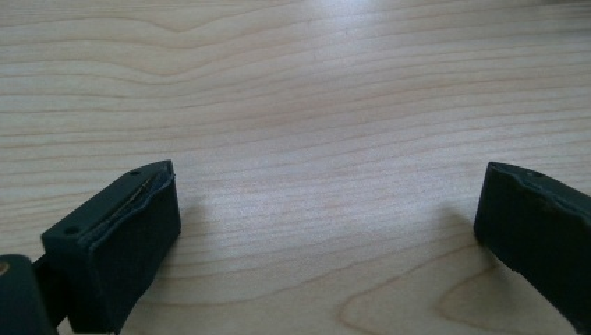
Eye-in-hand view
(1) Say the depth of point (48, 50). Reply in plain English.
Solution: Maybe 146 mm.
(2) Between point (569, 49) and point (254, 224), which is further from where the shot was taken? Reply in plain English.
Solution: Point (569, 49) is deeper.
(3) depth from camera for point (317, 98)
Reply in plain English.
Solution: 133 mm or so.
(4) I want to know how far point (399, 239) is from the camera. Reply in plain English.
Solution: It's 107 mm away.
